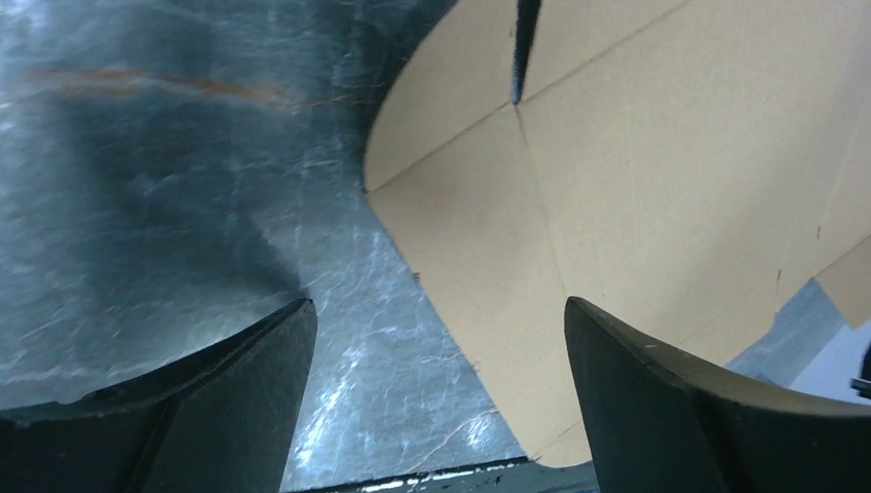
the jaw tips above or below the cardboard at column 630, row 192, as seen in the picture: Below.
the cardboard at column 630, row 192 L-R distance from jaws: 0.09 m right.
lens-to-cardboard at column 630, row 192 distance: 0.21 m.
